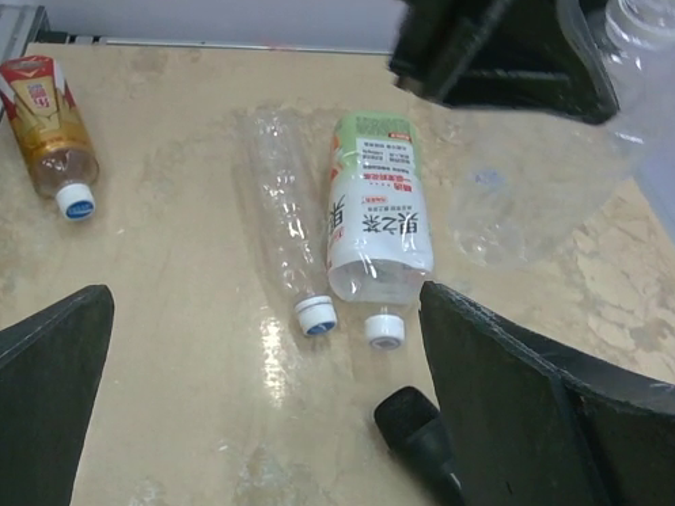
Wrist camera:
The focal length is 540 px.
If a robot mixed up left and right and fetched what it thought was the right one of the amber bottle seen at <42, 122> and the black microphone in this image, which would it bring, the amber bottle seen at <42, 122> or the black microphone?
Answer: the amber bottle
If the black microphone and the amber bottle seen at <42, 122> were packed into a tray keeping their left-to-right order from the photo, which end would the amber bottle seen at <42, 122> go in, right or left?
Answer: left
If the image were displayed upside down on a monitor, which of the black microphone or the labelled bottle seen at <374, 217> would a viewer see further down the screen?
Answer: the labelled bottle
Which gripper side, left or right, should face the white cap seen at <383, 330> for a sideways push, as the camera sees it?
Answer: right
